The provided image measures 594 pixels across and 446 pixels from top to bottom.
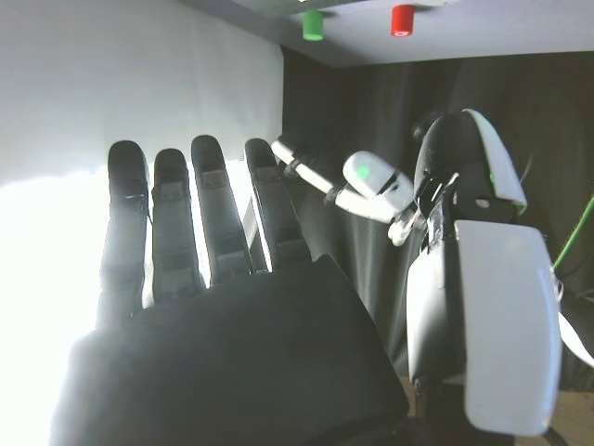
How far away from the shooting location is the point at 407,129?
624 millimetres
